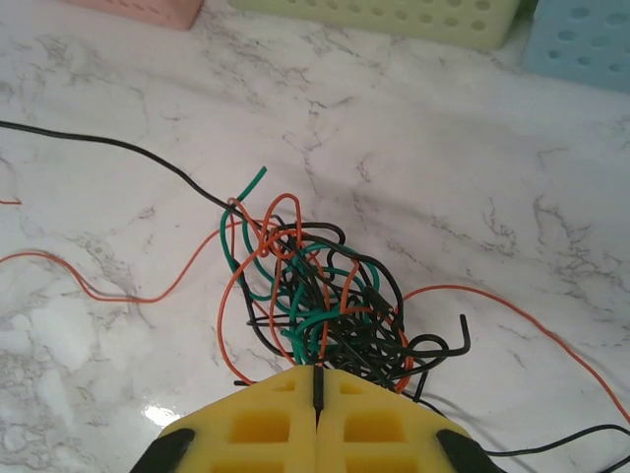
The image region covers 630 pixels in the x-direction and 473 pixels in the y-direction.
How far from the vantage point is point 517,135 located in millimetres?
222

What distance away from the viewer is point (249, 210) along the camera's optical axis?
9.91 inches

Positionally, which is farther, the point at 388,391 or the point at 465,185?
the point at 465,185

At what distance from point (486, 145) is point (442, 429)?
19.9cm

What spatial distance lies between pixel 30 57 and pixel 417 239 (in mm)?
352

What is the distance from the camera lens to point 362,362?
0.584ft

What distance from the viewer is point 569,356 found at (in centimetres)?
19.5

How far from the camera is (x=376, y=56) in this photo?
0.252 metres

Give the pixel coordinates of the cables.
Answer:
(315,297)

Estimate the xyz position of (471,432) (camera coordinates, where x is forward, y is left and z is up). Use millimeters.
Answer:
(199, -80, -99)

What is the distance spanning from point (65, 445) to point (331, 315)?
20.8cm

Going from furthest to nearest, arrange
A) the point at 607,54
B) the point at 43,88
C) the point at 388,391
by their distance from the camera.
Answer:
the point at 43,88, the point at 607,54, the point at 388,391

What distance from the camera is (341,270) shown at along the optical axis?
0.693 feet

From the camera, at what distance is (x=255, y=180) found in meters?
0.223

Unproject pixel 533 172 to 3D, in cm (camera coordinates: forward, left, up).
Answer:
(21.6, -12.2, 3.7)

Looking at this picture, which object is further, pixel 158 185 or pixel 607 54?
pixel 158 185

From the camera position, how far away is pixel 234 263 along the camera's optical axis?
23.7 cm

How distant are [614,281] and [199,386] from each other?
0.238 m
